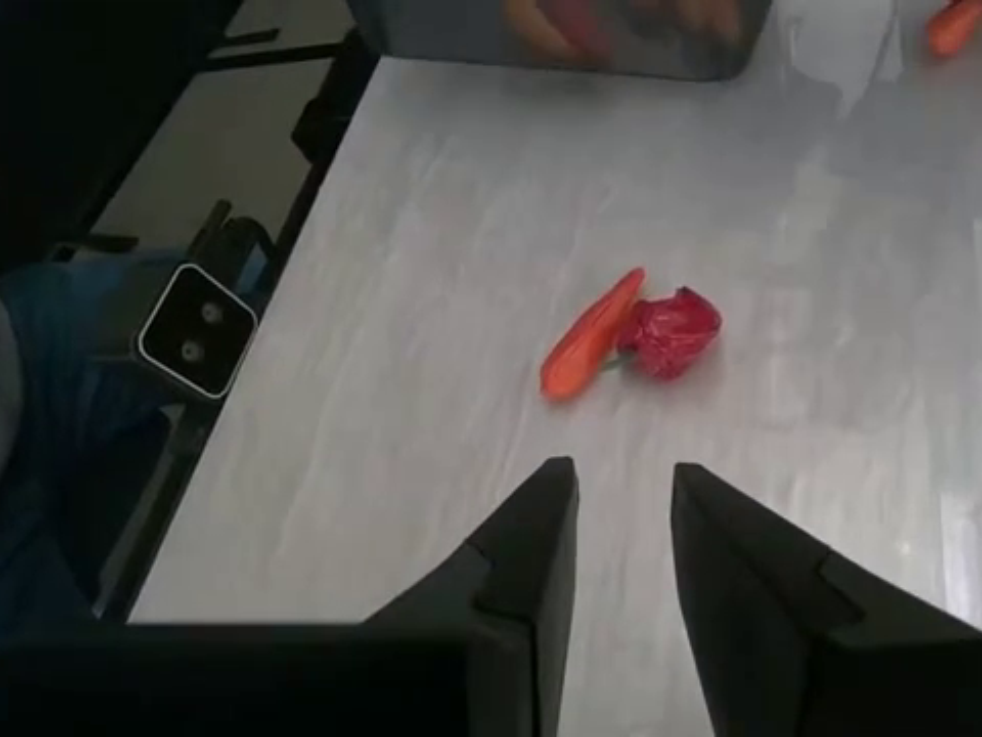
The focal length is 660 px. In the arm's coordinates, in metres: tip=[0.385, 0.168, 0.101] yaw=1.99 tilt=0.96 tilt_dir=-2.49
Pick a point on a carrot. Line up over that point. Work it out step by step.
Carrot: at (575, 359)
Spot straight below the gripper: (711, 611)
Gap right in the image ~ -0.036 m
Gap up in the image ~ 0.082 m
Image right, in the arm's axes = (cos(yaw), sin(yaw)) = (cos(1.99), sin(1.99)) = (-0.407, 0.913)
Image up, in the arm's axes = (-sin(yaw), cos(yaw)) = (-0.913, -0.407)
Move = gap right * image right + gap up * image up = -0.036 * (-0.407, 0.913) + 0.082 * (-0.913, -0.407) = (-0.060, -0.066) m
Target = tip + move = (0.385, 0.168) + (-0.060, -0.066) = (0.325, 0.102) m
Length of the move = sqrt((-0.060)**2 + (-0.066)**2) = 0.089 m
Lined up already (within 0.02 m)? 0.089 >= 0.02, so no
